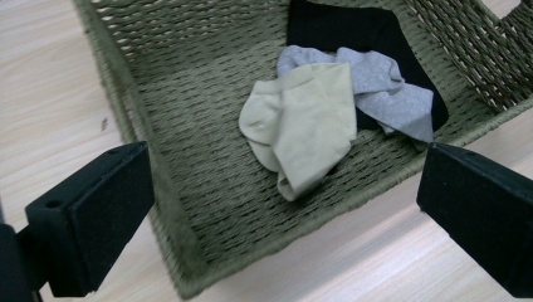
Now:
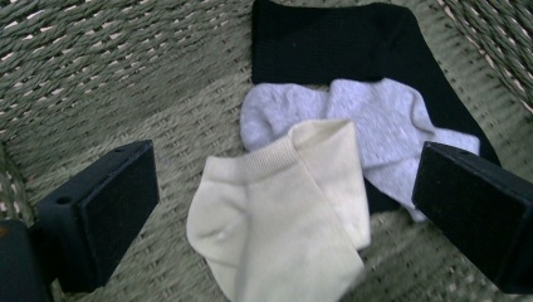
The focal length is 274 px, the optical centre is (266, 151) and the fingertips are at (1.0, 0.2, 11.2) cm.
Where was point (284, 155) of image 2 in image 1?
[307, 74]
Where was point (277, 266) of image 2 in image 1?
[297, 131]
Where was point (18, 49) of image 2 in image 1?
out of view
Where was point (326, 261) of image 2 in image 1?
[327, 136]
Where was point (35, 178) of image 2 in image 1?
[145, 84]
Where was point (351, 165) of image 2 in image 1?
[346, 87]
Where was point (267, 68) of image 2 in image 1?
[297, 36]
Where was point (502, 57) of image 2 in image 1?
[452, 45]
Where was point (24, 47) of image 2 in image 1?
out of view
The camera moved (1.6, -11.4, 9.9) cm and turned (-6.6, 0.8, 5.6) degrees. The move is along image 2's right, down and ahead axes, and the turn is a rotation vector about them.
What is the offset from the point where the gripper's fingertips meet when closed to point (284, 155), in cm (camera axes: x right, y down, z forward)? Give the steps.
In image 1: (307, 74)
Lens distortion: small
Without the rotation = (307, 74) rotated by (6.6, -0.8, -5.6) degrees = (295, 35)
Shift in y = 35 - 155 = -120 px
Pixels from centre = 35 - 151 = -116 px
Depth = (focal length * move down - pixels from centre * move ahead) / shift = (274 * (-11.4) - (-116) * 9.9) / (-120) = (-3123.6 - (-1148.4)) / (-120) = -1975.2 / (-120) = 16.5 cm
Right of the camera = (x - centre x) * depth / focal length = (284 - 266) * 16.5 / 274 = 1.1 cm
Down from the camera = (y - centre y) * depth / focal length = (155 - 151) * 16.5 / 274 = 0.2 cm
Offset = (right, down, depth) - fingertips = (1.1, 0.2, 16.5) - (1.0, 0.2, 11.2) = (0.1, 0.0, 5.3) cm
Between the fingers? no
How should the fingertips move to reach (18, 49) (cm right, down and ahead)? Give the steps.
In image 1: out of view, so can't triangulate
Depth by eye: about 15.0 cm
Right of the camera = (x - centre x) * depth / focal length = (18 - 266) * 15.0 / 274 = -13.6 cm
Down from the camera = (y - centre y) * depth / focal length = (49 - 151) * 15.0 / 274 = -5.6 cm
Offset = (right, down, depth) - fingertips = (-13.6, -5.6, 15.0) - (1.0, 0.2, 11.2) = (-14.6, -5.8, 3.8) cm
Between the fingers? no
